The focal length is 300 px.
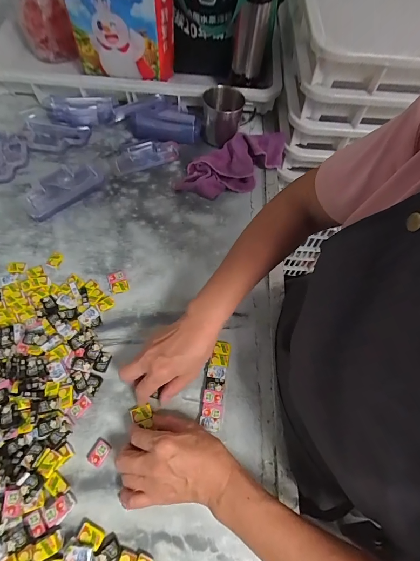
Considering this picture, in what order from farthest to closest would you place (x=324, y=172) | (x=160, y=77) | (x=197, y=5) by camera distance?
1. (x=160, y=77)
2. (x=197, y=5)
3. (x=324, y=172)

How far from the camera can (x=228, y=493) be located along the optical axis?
0.308 metres

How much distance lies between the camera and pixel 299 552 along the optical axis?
271mm

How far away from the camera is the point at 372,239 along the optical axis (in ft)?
0.865

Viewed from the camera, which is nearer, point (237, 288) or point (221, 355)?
point (237, 288)

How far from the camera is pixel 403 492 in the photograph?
208 millimetres

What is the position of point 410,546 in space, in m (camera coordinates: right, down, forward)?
(0.138, 0.183, 0.210)

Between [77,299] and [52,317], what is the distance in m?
0.042

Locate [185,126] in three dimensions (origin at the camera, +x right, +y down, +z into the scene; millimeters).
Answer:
(-49, -314, 619)

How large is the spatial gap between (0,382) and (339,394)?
40.2 cm

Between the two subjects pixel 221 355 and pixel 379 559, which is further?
pixel 221 355

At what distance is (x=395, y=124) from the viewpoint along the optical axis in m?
0.261

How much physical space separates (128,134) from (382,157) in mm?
545

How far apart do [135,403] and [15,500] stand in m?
0.158

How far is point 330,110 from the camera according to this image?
1.798ft

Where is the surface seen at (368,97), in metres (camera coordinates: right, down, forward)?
(0.262, -0.301, 0.502)

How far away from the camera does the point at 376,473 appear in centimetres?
22.5

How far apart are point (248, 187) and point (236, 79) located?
228 mm

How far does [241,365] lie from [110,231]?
1.048 feet

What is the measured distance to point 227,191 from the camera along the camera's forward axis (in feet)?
1.911

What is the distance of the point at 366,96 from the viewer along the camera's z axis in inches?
19.72

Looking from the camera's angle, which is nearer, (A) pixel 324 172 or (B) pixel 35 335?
(A) pixel 324 172

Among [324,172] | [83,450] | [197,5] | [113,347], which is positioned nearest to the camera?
[324,172]
